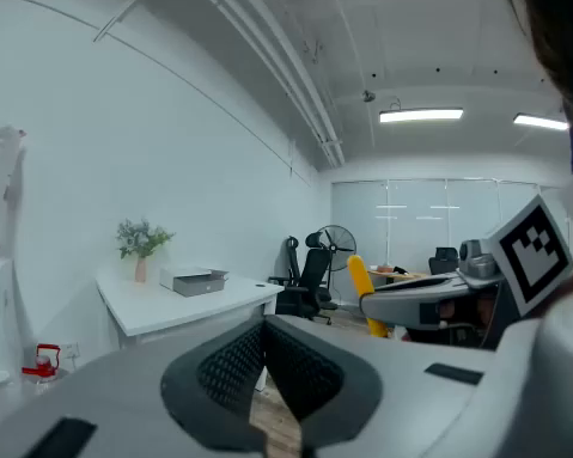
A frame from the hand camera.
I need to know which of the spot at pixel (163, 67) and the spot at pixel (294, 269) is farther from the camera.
spot at pixel (294, 269)
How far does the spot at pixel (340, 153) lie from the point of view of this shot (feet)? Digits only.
9.9
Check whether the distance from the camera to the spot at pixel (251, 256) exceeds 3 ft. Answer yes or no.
Yes.
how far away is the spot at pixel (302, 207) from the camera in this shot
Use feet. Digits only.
9.4
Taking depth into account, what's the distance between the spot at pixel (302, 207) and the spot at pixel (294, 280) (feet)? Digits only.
3.8
